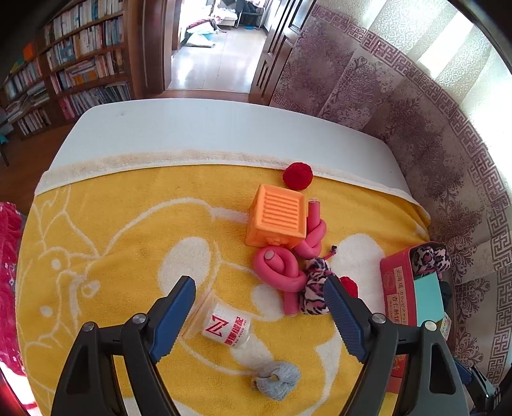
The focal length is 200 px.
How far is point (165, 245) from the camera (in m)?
0.205
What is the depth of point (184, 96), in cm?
123.0
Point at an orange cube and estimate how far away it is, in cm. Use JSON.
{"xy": [277, 218], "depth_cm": 19.7}
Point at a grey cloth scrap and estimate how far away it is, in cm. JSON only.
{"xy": [278, 379], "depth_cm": 14.0}
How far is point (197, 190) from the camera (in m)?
0.243
